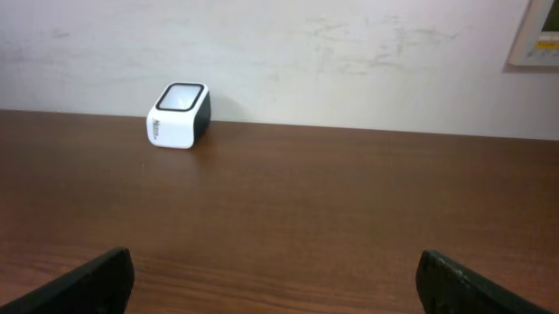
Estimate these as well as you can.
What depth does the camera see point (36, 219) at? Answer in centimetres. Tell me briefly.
About 36.1 cm from the camera.
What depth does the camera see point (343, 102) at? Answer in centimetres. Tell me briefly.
About 59.8 cm from the camera.
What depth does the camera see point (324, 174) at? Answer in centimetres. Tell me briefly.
About 46.5 cm from the camera.
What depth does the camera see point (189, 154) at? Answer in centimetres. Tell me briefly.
About 51.5 cm from the camera.
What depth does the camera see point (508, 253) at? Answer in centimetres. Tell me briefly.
About 32.9 cm from the camera.
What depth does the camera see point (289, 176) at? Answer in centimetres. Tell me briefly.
About 45.8 cm from the camera.
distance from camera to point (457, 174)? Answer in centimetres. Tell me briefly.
The depth is 46.9 cm.
